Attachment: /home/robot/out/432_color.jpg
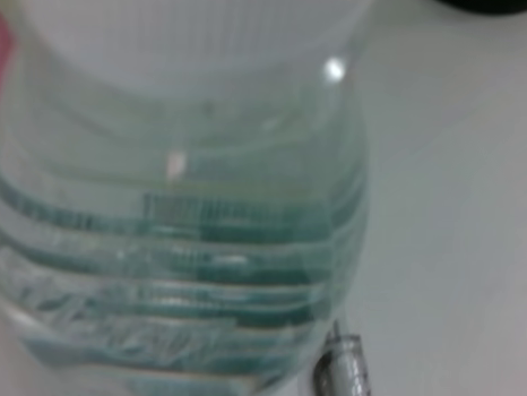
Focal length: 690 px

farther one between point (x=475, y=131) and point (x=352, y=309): Point (x=475, y=131)
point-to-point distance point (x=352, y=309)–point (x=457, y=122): 8.6 cm
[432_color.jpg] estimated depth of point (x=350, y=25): 28.2 cm
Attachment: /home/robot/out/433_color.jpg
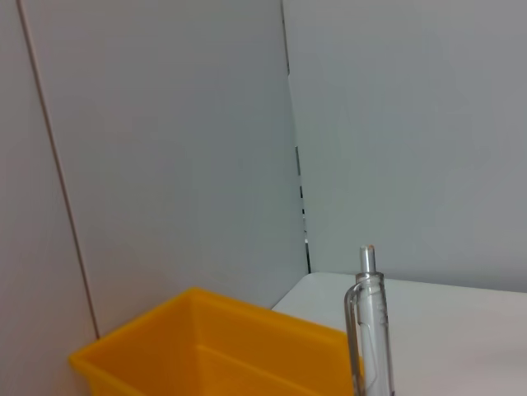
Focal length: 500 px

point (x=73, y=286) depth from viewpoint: 41.3 cm
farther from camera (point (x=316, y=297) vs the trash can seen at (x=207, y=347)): Point (x=316, y=297)
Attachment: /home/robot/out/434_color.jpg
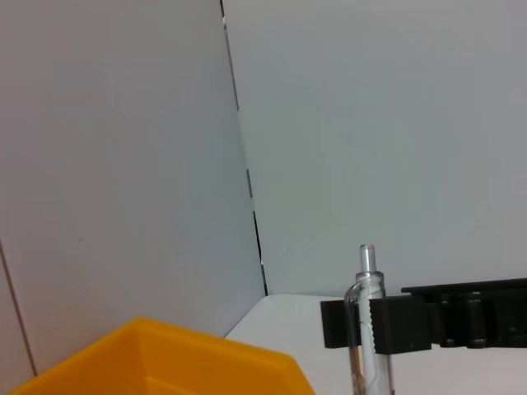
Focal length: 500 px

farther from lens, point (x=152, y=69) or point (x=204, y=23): Point (x=204, y=23)
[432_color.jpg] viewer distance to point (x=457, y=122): 26.3 cm
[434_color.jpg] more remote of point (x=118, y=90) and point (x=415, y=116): Point (x=415, y=116)
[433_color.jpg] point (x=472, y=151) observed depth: 64.3 cm
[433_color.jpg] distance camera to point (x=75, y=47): 40.3 cm
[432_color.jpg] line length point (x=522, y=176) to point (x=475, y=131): 2.3 cm
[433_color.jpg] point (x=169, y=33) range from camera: 49.6 cm
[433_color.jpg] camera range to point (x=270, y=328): 43.4 cm
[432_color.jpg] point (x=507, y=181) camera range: 25.4 cm
